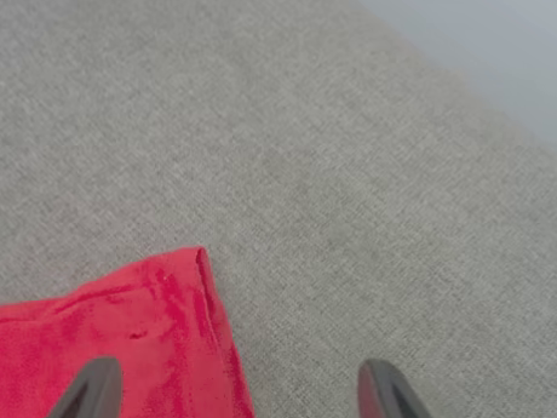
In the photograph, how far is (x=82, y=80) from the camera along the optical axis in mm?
252

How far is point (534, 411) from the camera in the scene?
0.216 metres

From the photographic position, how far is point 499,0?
15.77 inches

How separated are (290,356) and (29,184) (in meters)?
0.117

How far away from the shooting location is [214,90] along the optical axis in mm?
264

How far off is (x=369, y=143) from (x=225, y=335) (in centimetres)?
11.1

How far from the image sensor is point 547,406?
0.218 m

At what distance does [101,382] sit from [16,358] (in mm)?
105

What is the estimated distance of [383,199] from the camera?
0.251 meters

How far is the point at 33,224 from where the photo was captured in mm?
214

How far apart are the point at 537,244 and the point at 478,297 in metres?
0.042

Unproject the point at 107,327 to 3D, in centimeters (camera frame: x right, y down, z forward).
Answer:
(-5.8, 4.0, 19.5)

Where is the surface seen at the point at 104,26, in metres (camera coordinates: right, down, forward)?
(-0.078, -0.081, 0.271)

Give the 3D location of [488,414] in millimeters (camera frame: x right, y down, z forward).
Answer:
(74, 73, 211)

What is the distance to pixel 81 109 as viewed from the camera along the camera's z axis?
9.61 inches

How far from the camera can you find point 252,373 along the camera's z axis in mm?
201

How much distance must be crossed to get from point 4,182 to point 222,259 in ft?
0.288
